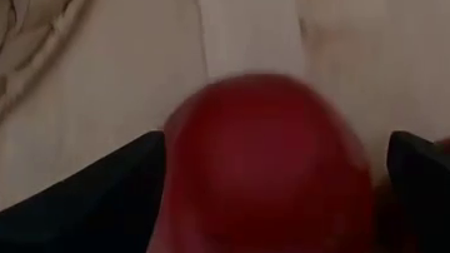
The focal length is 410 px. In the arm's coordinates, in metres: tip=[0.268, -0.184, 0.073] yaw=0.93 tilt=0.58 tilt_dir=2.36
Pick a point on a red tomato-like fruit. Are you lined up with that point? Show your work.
Red tomato-like fruit: at (266, 191)
Spot straight below the gripper: (280, 154)
Offset right in the picture: about -0.004 m
Offset up in the picture: about -0.010 m
Picture right, in the arm's axes = (cos(yaw), sin(yaw)) = (cos(0.93), sin(0.93)) = (0.598, 0.802)
Picture up, in the arm's axes = (-sin(yaw), cos(yaw)) = (-0.802, 0.598)
Move = offset right * picture right + offset up * picture up = -0.004 * (0.598, 0.802) + (-0.010) * (-0.802, 0.598) = (0.006, -0.009) m
New position = tip + move = (0.268, -0.184) + (0.006, -0.009) = (0.274, -0.193) m
Length of the move = sqrt(0.006^2 + (-0.009)^2) = 0.011 m
Lined up (within 0.02 m)? 0.011 < 0.02, so yes
